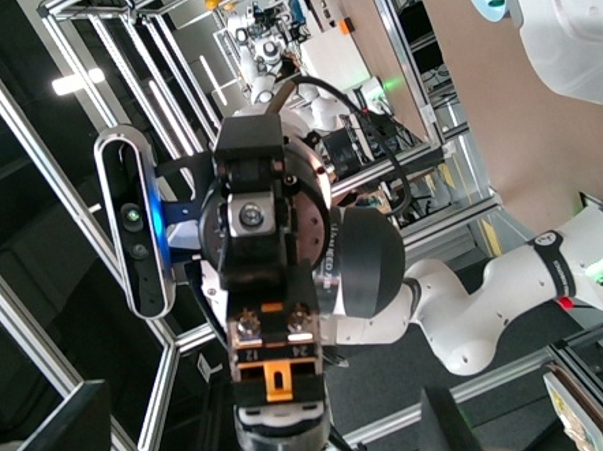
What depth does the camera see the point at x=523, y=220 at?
roughly 1486 mm
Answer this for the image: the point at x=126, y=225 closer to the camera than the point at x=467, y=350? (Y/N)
Y
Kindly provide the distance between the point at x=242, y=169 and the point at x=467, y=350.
roughly 753 mm
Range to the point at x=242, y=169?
roughly 219 mm
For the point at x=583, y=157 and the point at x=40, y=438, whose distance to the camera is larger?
the point at x=583, y=157
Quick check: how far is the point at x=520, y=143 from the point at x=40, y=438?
roughly 1277 mm
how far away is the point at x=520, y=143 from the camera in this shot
roughly 1234 mm
